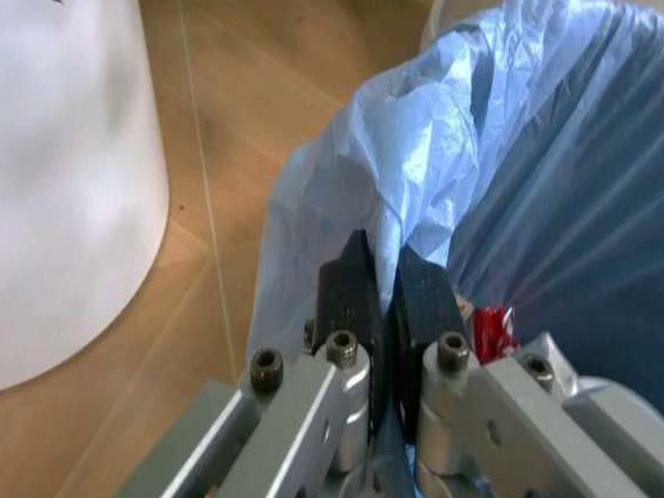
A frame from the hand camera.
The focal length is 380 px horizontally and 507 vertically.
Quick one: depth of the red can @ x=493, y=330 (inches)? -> It's roughly 10.2 in from the lens.
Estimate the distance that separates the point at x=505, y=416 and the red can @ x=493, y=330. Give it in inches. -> Around 8.2 in.
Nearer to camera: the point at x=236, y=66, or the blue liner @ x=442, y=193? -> The blue liner @ x=442, y=193 is in front.
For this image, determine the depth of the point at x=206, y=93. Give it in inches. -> The point at x=206, y=93 sits about 22.5 in away.
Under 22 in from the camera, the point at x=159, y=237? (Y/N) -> Y
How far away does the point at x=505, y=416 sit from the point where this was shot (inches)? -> The point at x=505, y=416 sits about 2.7 in away.
